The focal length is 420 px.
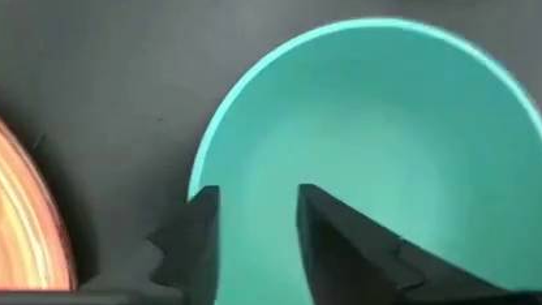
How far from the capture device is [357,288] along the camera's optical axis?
7.4 centimetres

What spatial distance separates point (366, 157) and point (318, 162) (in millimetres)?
27

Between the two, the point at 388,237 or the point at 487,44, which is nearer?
the point at 388,237

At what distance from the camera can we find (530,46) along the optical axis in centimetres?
26.7

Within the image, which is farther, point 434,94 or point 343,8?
point 343,8

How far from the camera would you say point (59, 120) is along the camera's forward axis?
20.6 cm

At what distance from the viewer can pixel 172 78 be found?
220mm

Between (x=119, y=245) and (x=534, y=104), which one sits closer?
(x=119, y=245)

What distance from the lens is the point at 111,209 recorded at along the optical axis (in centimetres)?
21.1

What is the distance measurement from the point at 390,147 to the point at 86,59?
0.169m

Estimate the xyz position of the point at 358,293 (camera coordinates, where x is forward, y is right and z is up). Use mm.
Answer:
(73, 14, -23)

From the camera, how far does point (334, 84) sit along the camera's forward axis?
0.694 feet

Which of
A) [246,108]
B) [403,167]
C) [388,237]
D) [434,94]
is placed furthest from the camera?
[403,167]

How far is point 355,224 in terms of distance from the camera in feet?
0.275

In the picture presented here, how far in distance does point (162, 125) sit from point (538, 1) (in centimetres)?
23.6

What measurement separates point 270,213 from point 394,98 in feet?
0.281

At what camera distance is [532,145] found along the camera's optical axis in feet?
0.627

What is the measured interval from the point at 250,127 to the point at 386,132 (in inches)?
2.96

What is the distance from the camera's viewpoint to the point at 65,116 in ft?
0.679

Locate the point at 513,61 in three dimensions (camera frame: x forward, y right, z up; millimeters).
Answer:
(264, 142, 54)

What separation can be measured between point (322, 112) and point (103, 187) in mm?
121

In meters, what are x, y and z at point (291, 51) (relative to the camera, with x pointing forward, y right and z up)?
(0.162, 0.007, 0.039)

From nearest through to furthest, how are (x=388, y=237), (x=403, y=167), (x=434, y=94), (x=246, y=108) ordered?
(x=388, y=237) < (x=246, y=108) < (x=434, y=94) < (x=403, y=167)
